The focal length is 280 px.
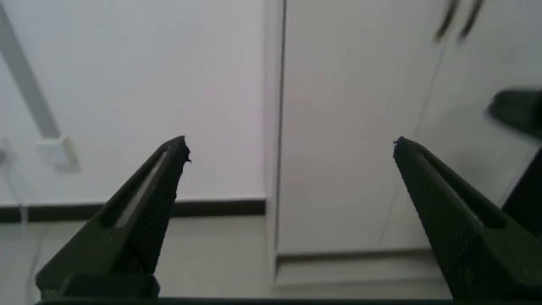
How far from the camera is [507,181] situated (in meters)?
0.450

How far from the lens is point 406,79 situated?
1.152ft

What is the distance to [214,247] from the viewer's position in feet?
2.145

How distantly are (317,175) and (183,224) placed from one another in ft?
1.399

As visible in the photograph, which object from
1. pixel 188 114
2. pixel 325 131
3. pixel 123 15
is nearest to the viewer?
pixel 325 131

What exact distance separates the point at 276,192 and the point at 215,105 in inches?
9.85

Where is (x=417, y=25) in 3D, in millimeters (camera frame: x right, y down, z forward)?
(171, -150, 317)

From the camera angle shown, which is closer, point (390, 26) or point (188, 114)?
point (390, 26)

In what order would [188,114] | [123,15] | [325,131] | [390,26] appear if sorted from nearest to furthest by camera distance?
[390,26]
[325,131]
[123,15]
[188,114]

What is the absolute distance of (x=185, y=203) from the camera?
0.695 meters

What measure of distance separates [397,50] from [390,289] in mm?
503

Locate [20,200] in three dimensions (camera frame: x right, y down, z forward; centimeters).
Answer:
(-60.3, 10.9, 66.2)

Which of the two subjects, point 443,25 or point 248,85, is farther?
point 248,85

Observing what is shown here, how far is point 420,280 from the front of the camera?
2.008 feet

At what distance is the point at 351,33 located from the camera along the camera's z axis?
0.315 metres

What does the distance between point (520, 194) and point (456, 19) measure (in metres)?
0.324

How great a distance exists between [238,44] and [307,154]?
0.875 feet

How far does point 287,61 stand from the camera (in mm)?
323

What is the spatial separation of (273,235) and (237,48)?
14.00 inches

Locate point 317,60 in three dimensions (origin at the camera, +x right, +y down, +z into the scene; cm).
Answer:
(5.6, -11.3, 32.7)

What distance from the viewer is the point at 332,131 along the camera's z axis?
1.257 feet

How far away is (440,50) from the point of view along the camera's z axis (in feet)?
1.099

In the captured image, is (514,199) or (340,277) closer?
(514,199)
